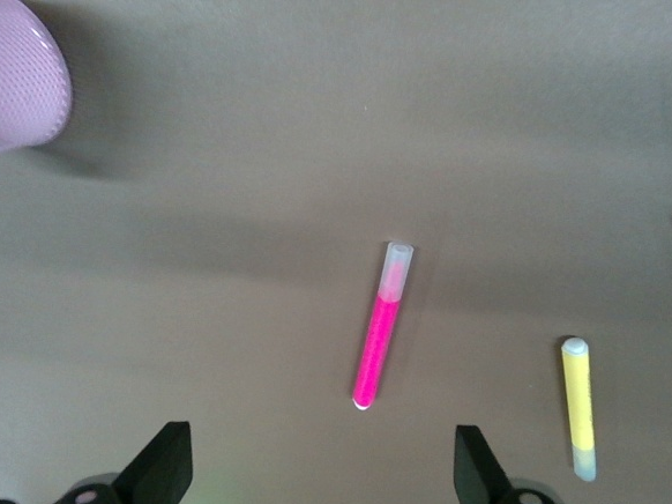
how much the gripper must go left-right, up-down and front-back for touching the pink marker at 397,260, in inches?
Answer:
right: 1.5 in, up: 2.6 in, forward: 4.5 in
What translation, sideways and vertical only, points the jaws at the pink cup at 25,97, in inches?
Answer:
left: 6.4 in, up: 6.0 in
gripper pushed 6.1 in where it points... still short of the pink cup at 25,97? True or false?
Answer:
false
